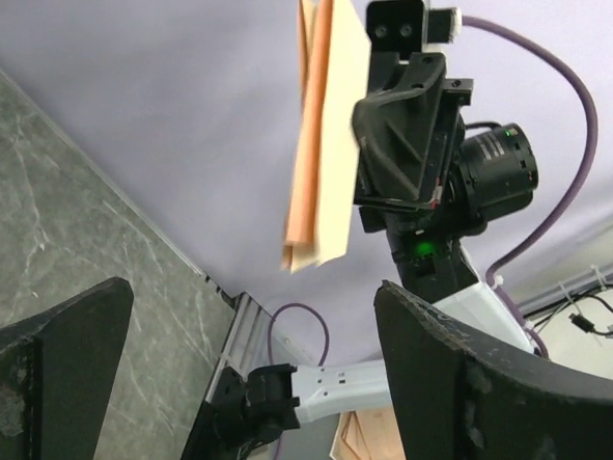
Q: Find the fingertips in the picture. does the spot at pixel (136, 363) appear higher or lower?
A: Lower.
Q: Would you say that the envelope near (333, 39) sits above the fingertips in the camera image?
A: Yep.
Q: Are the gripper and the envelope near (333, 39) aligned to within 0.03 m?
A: Nope.
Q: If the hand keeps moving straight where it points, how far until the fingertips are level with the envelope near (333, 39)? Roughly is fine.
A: 0.09 m.
